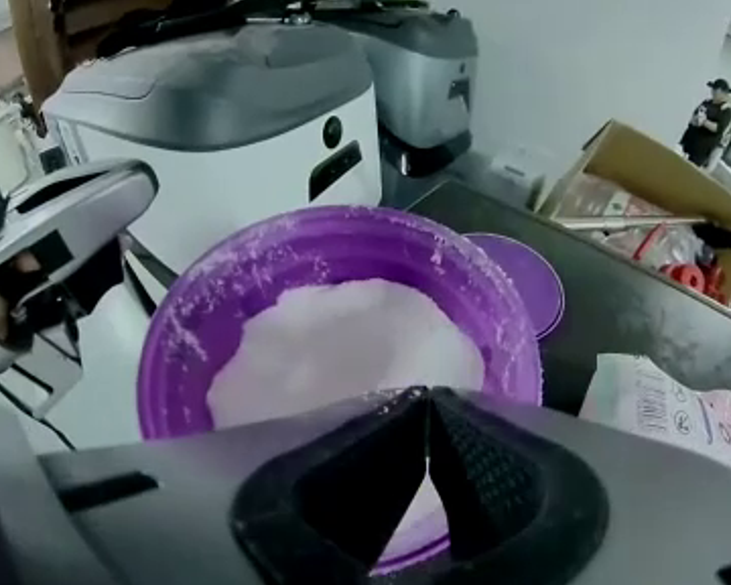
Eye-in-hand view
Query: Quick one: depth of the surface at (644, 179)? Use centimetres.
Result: 57.0 centimetres
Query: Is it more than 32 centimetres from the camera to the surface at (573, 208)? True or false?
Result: true
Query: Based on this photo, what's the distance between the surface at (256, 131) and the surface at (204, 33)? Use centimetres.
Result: 20.7 centimetres
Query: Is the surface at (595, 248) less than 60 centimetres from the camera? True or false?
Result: true
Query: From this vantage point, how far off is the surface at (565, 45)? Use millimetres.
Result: 781 millimetres
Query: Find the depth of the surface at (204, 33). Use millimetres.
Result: 349 millimetres
